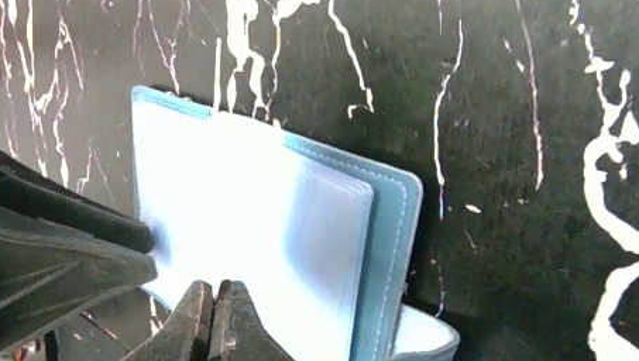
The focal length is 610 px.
What's the depth to the spot at pixel 57,121? A rough figure will do.
approximately 35 cm
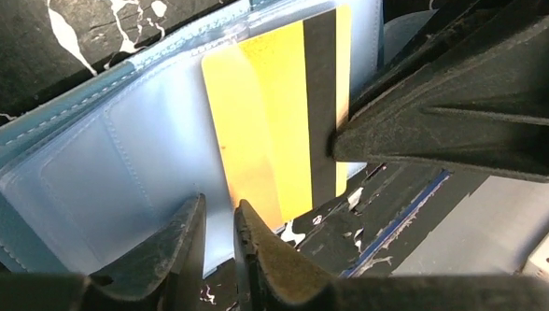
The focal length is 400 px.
What's the depth to the spot at pixel 527,123? A rough figure will do.
approximately 16 cm
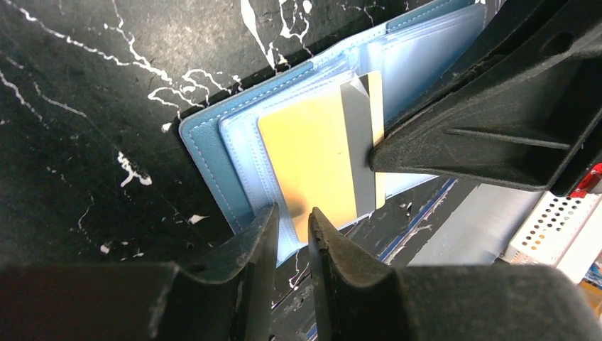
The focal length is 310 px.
What's the depth to the spot at pixel 478,43? A rough figure will do.
approximately 13 cm
